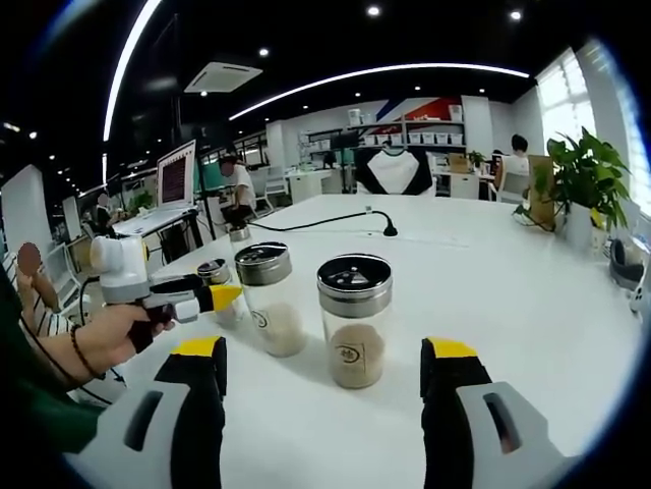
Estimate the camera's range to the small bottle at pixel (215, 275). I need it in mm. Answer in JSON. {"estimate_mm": 247}
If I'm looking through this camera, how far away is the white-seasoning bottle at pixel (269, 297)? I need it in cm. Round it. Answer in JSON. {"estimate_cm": 19}
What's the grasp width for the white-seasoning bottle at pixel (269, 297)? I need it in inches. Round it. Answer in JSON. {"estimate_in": 2}
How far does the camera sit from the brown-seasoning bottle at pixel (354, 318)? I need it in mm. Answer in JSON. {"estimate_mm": 135}
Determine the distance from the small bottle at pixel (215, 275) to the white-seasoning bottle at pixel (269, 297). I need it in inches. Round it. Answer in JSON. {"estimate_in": 4}
